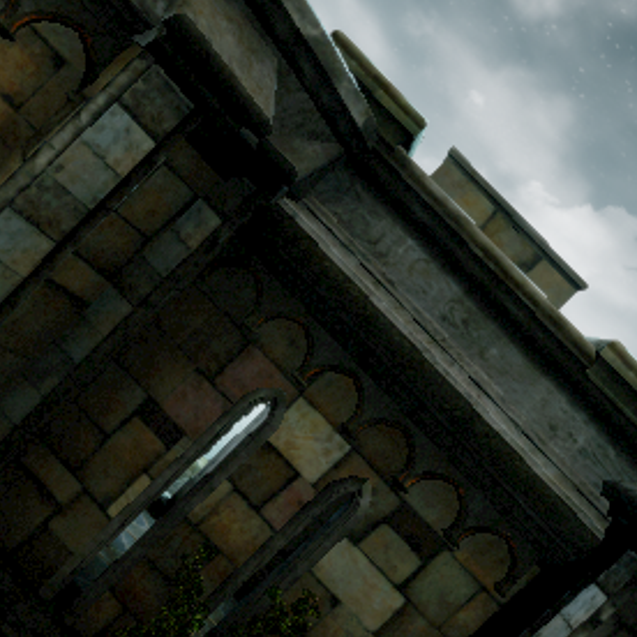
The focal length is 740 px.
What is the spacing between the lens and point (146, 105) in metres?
4.44

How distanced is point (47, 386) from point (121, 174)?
1.81 m

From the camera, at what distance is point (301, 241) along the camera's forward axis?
18.0 feet

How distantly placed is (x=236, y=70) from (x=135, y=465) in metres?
3.20

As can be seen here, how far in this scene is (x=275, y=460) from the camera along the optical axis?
19.1ft

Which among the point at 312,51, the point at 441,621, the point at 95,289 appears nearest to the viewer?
the point at 312,51

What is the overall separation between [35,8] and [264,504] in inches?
150

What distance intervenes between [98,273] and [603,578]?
4.14 m

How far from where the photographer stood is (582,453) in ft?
18.5

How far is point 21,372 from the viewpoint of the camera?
17.8 feet

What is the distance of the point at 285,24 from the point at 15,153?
1.84 metres

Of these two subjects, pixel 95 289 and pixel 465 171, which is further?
pixel 465 171

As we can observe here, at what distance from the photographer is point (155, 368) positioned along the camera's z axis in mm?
5843

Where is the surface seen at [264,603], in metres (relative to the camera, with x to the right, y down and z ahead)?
(-0.44, 2.25, 5.77)

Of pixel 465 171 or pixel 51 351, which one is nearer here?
pixel 51 351

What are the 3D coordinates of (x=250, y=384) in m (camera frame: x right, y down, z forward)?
(-0.55, 0.52, 5.83)

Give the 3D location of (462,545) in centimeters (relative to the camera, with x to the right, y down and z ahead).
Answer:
(111, 178, 577)

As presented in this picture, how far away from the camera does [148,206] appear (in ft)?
17.0

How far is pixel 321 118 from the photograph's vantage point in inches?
208

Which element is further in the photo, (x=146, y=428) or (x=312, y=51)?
(x=146, y=428)

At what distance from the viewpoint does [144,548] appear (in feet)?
19.0

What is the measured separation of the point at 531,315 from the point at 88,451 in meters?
3.61

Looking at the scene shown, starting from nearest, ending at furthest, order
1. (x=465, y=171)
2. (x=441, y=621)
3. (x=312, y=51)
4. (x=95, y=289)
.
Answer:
(x=312, y=51) → (x=95, y=289) → (x=441, y=621) → (x=465, y=171)
